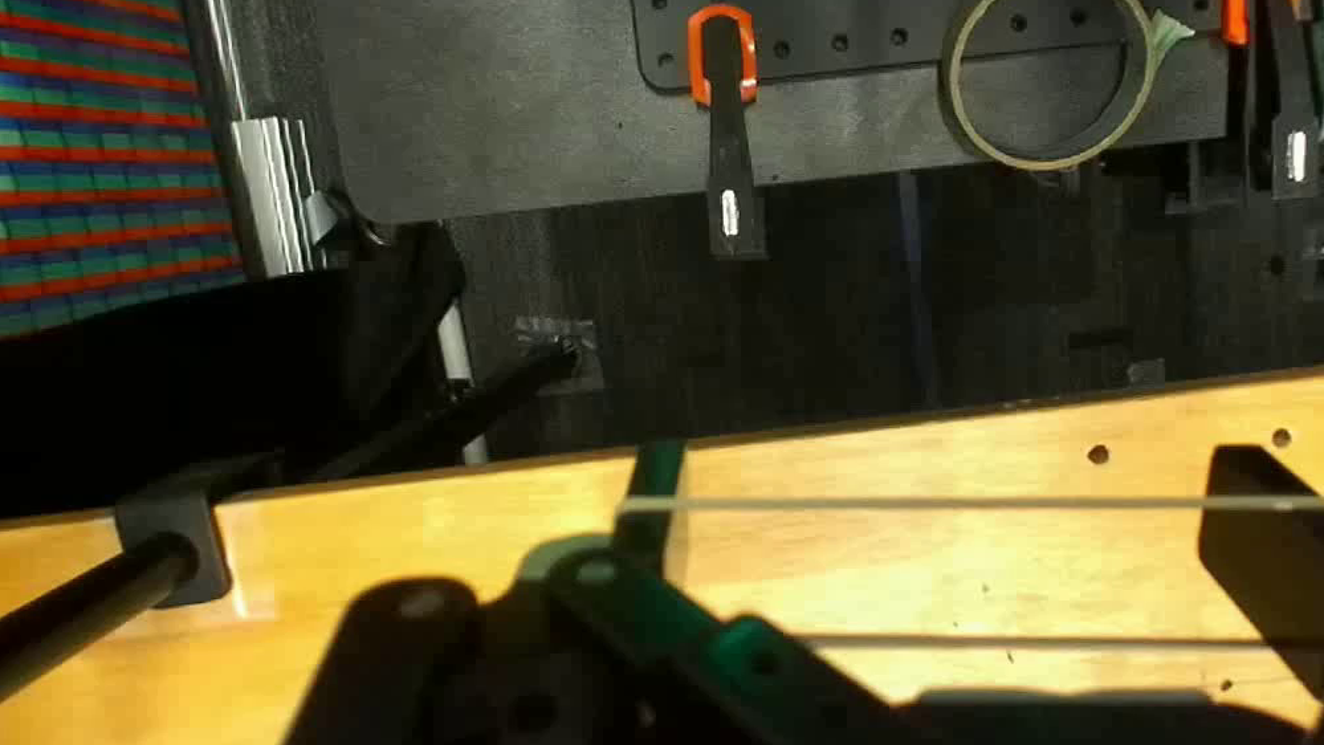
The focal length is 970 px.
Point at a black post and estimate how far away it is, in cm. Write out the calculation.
Pixel: (11, 651)
Edges: (24, 605), (60, 662)
Size in the image = sqrt((60 - 24)^2 + (662 - 605)^2) = 67 px
Physical size ≈ 2.8 cm
Distance from the camera = focal length * physical size / size in the image = 970 * 2.8 / 67 = 40.5 cm
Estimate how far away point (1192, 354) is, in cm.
128.9
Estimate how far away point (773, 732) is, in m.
0.082
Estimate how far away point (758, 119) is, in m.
0.435
